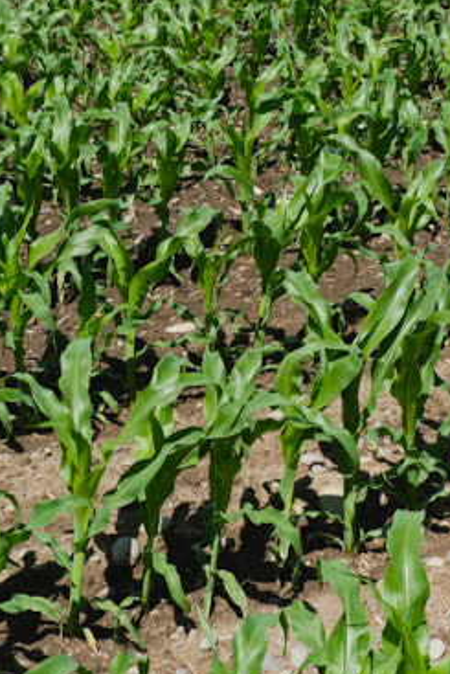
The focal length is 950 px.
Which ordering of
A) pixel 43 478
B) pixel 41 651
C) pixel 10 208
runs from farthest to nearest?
1. pixel 10 208
2. pixel 43 478
3. pixel 41 651

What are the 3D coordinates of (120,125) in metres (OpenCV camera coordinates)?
(-0.50, -1.00, 4.47)

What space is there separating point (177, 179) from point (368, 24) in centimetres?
332

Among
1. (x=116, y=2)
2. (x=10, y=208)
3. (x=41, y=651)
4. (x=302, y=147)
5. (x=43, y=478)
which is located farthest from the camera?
(x=116, y=2)

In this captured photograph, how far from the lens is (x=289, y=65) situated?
5.75 m

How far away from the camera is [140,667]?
2.32 m

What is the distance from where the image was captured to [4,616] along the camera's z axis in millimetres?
2808

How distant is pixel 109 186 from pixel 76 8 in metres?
3.11

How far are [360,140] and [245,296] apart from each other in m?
1.52

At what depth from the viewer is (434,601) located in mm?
2776

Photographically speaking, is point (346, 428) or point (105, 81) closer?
point (346, 428)

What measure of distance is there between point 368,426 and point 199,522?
2.45 ft

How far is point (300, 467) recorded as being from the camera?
330 centimetres

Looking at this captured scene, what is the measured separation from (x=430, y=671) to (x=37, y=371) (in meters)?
1.86

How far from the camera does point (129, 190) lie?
5.02 metres

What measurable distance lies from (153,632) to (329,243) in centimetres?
178

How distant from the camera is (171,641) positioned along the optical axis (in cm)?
272

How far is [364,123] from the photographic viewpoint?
4778 mm

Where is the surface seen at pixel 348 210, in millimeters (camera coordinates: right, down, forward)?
(626, -645, 4787)

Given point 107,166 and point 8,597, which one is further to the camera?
point 107,166

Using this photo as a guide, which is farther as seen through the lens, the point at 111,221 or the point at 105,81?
the point at 105,81

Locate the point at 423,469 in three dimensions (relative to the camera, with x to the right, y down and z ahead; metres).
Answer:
(0.64, 0.42, 3.12)

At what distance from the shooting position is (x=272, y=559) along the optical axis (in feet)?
9.71
